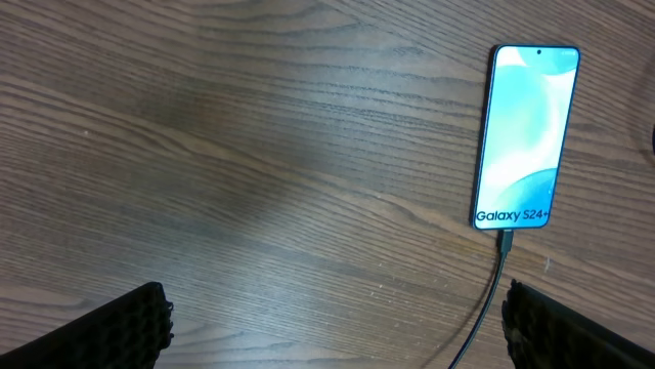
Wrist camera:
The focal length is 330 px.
How far is the phone seen at (530, 86) from where the fingertips are? 270 millimeters
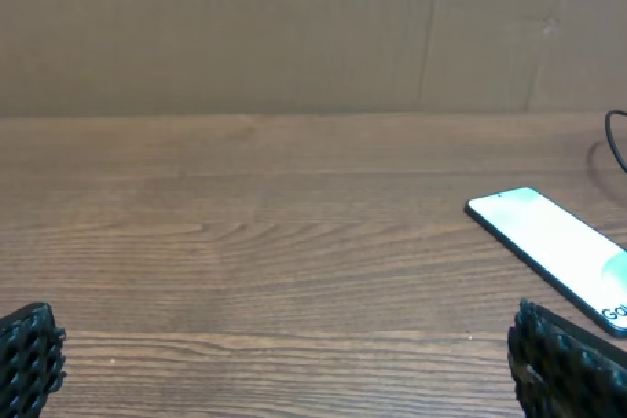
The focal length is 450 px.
How far is the phone seen at (626, 294) from where the fingertips are? 330 millimeters
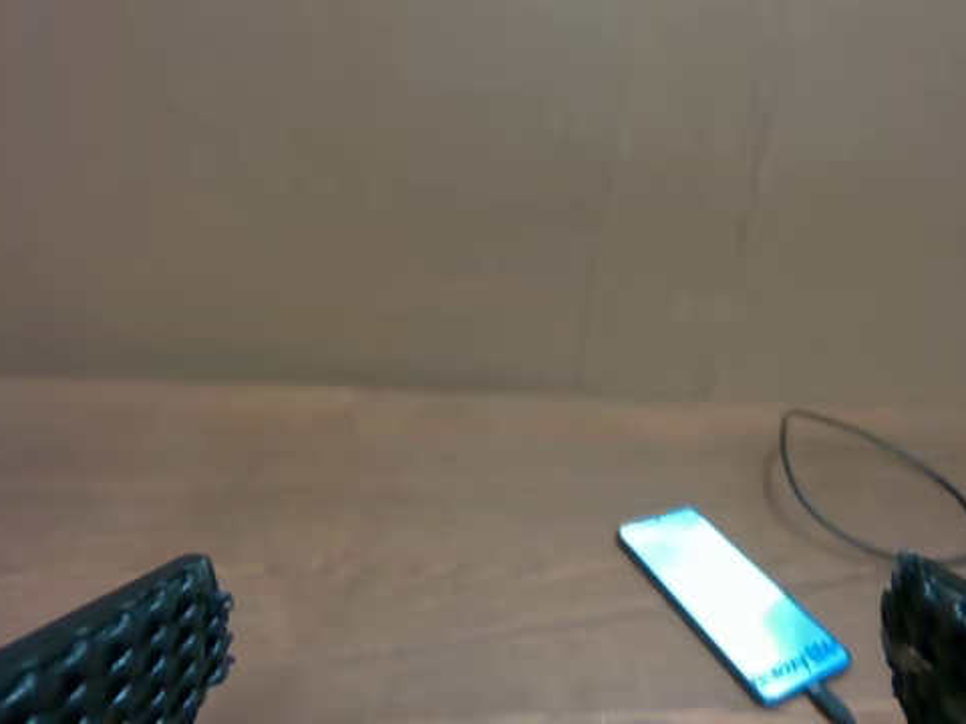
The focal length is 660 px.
How far is the phone seen at (771, 644) from where the fingertips are? 364 millimeters
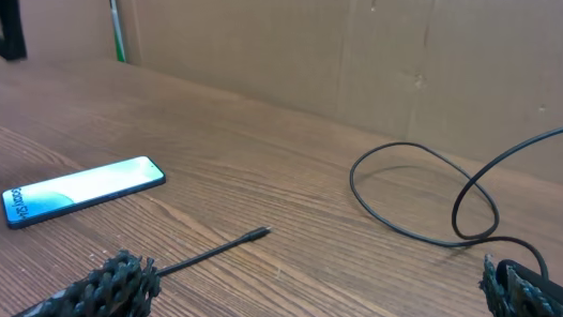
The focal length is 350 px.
How far is the phone seen at (46, 199) from where the fingertips are? 422 millimeters
